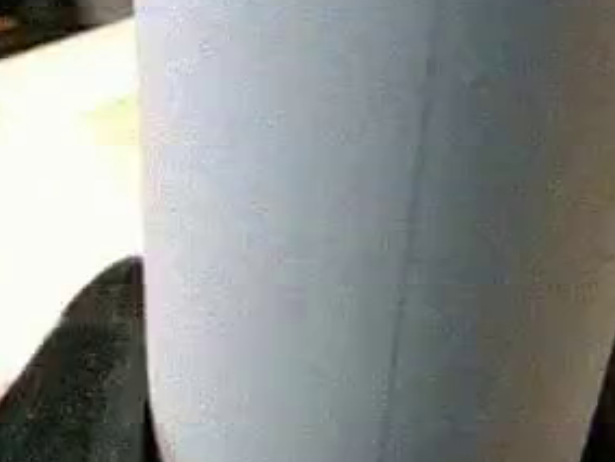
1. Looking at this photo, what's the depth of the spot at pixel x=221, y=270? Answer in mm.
59 mm
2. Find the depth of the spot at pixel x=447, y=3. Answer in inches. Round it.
2 in
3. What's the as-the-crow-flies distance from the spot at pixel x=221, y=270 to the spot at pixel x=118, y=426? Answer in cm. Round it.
2 cm
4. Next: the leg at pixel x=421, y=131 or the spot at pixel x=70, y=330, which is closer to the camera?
The leg at pixel x=421, y=131
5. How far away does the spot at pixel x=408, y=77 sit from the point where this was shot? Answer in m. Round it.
0.05 m
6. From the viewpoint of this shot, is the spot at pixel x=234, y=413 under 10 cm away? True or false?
True
